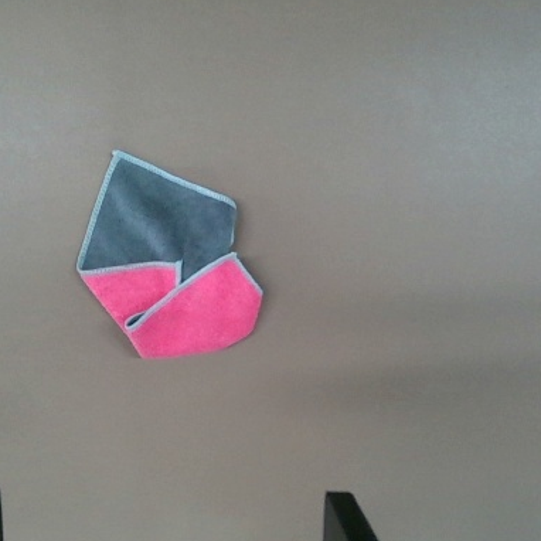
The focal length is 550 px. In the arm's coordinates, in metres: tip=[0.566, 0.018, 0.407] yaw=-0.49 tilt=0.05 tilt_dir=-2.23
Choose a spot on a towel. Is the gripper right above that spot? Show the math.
Towel: at (159, 265)
Spot straight below the gripper: (193, 299)
Gap right in the image ≈ -0.034 m
Gap up in the image ≈ 0.032 m
Image right, in the arm's axes = (cos(yaw), sin(yaw)) = (cos(-0.49), sin(-0.49)) = (0.882, -0.471)
Image up, in the arm's axes = (-sin(yaw), cos(yaw)) = (0.471, 0.882)
Move = gap right × image right + gap up × image up = -0.034 × (0.882, -0.471) + 0.032 × (0.471, 0.882) = (-0.015, 0.044) m
Goal = tip + move = (0.566, 0.018) + (-0.015, 0.044) = (0.551, 0.062) m
Length of the move = √((-0.015)² + 0.044²) = 0.046 m
Lined up (within 0.02 m)? 0.046 ≥ 0.02, so no
